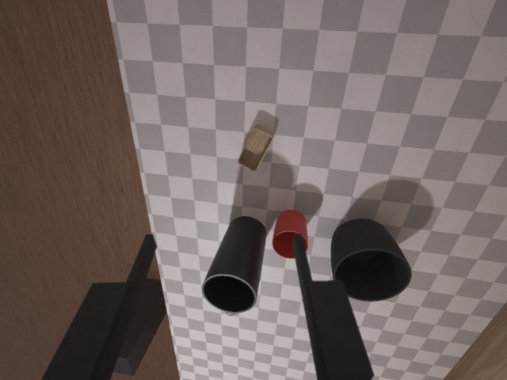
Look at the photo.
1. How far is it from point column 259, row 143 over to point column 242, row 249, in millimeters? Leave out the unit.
197
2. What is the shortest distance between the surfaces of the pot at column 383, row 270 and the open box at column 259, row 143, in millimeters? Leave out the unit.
207
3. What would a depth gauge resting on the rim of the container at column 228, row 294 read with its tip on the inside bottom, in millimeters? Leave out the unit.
167
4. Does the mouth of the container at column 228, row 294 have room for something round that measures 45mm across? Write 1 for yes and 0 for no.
1
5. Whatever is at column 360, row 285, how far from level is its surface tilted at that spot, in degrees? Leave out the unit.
88
